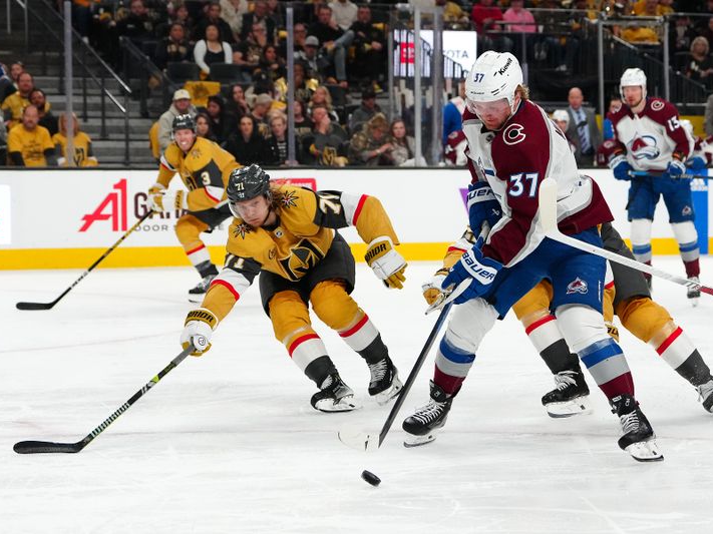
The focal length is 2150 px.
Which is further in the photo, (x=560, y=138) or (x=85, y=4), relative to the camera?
(x=85, y=4)

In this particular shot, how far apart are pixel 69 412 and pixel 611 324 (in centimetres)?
180

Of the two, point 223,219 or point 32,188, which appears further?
point 32,188

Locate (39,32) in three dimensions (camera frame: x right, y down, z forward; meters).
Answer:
(-2.38, -1.76, 16.14)

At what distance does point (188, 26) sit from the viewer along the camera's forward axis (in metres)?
17.2

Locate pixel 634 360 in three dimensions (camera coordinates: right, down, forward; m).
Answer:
(1.12, 0.38, 8.63)

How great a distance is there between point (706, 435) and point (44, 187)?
397 inches

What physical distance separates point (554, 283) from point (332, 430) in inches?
39.1

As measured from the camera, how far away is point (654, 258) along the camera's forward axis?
17.0 meters

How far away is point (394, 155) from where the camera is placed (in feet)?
55.4

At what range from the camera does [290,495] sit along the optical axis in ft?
16.9

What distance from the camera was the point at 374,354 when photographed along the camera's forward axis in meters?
7.25

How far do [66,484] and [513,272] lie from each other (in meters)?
1.35

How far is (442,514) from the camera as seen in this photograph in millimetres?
4827

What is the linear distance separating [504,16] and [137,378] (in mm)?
11284

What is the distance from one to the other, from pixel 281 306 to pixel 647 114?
547 centimetres

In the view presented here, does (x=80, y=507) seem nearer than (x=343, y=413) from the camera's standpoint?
Yes

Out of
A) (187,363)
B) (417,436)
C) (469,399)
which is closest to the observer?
(417,436)

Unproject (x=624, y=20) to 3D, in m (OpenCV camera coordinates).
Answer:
(2.28, -2.10, 18.30)

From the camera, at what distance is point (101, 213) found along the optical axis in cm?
1582

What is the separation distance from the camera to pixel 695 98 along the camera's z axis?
1898cm

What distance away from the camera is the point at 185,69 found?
55.6ft

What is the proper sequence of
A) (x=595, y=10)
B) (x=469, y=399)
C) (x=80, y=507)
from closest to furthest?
(x=80, y=507) → (x=469, y=399) → (x=595, y=10)
